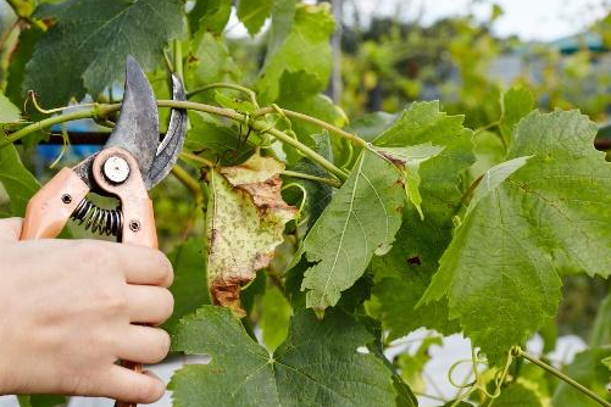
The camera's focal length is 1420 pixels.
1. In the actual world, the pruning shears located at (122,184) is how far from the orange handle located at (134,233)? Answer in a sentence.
Going straight from the pruning shears located at (122,184) to the orange handle located at (134,233) covers 27 mm.
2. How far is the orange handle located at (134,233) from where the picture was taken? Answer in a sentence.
From the lens, the orange handle located at (134,233) is about 721 mm away.
